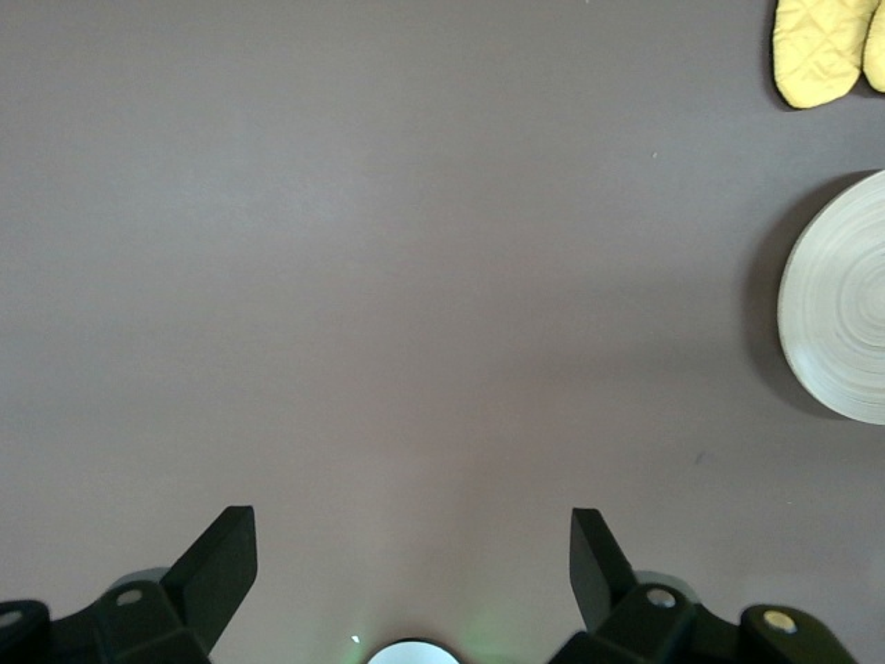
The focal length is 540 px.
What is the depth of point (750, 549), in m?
0.705
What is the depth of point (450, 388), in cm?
66.0
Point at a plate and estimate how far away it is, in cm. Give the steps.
Pixel: (831, 303)
Opposite edges: (831, 201), (831, 408)
Apparent span = 408 - 201 = 207 px
True span ~ 23.9 cm
Distance from the camera = focal length * true span / apparent span = 540 * 23.9 / 207 = 62.3 cm
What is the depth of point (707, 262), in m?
0.632
